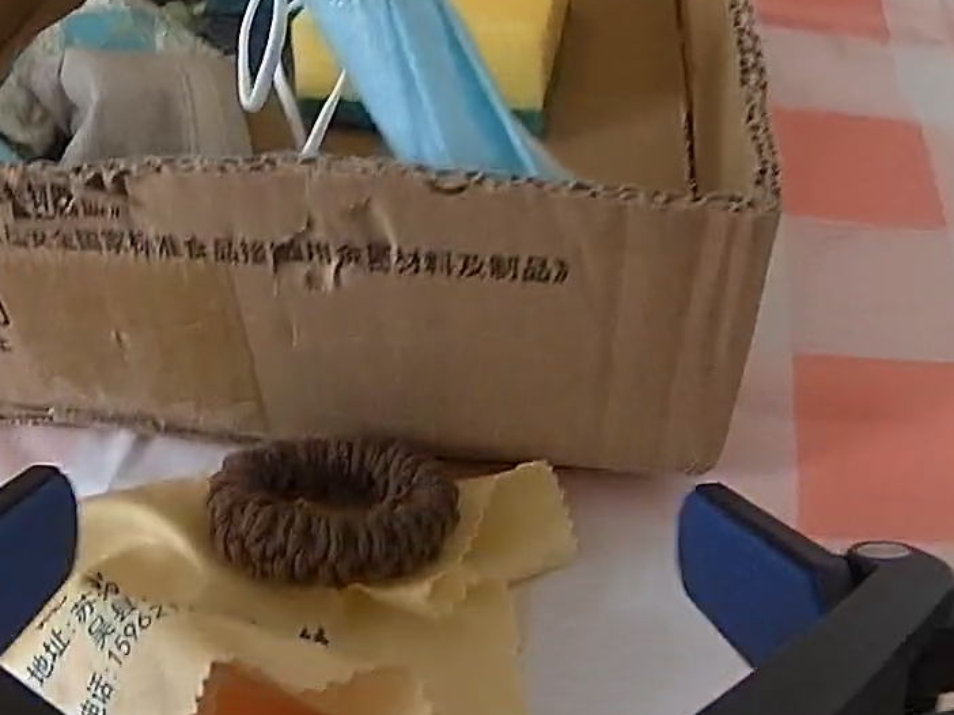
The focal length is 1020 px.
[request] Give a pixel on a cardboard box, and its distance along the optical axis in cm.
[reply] <279, 313>, 19 cm
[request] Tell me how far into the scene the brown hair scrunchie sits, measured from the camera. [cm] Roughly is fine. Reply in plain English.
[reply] About 19 cm.
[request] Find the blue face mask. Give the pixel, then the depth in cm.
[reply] <415, 55>, 19 cm
